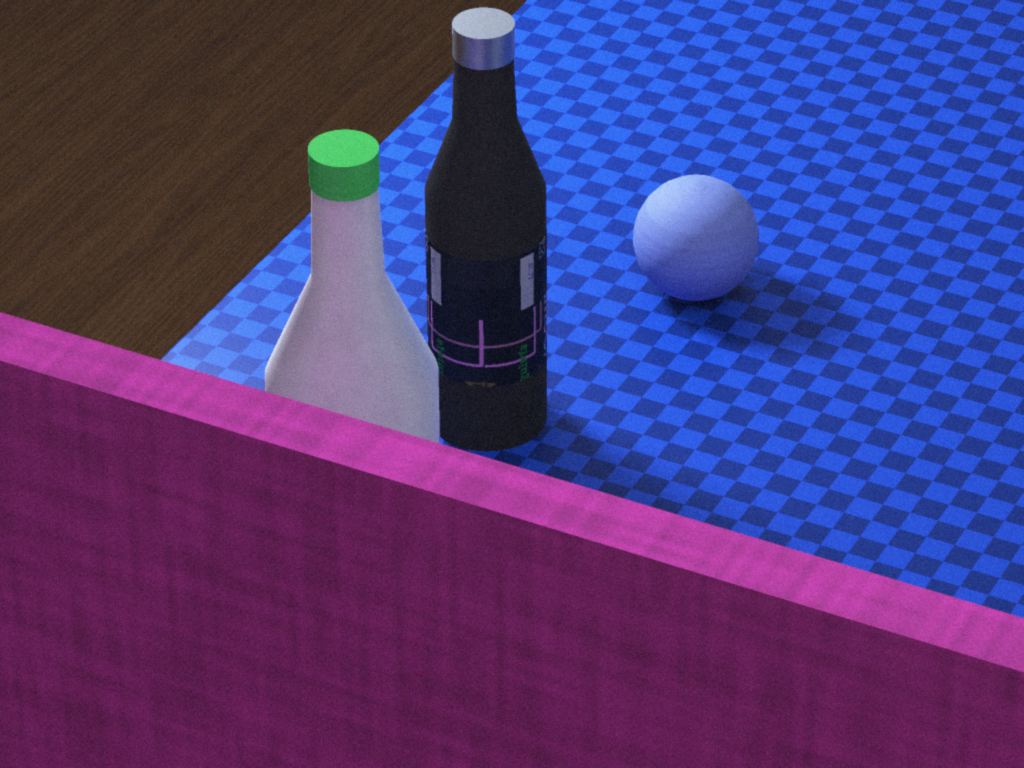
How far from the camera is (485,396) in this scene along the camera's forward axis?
6.453 feet

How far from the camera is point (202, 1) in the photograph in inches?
150.65

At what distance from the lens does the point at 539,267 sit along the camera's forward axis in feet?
6.368

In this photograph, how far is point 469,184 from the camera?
1.903 metres

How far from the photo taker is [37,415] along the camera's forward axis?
3.569ft

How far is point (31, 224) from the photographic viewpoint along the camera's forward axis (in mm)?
3502

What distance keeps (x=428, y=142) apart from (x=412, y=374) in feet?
1.797

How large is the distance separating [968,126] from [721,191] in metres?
0.234

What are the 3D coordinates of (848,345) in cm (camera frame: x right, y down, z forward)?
(17.6, -2.0, 206.1)

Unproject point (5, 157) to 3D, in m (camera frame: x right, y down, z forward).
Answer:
(-0.462, -0.207, 3.594)

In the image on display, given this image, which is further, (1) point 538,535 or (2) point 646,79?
(2) point 646,79

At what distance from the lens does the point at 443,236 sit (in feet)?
6.305

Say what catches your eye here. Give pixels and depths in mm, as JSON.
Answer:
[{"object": "bottle", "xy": [487, 250], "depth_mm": 1917}]

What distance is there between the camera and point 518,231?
6.286 feet

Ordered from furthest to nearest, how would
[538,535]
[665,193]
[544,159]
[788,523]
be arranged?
[544,159] → [665,193] → [788,523] → [538,535]

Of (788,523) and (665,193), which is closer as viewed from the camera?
(788,523)

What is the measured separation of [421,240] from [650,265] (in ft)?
0.477

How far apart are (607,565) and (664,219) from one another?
1.051m
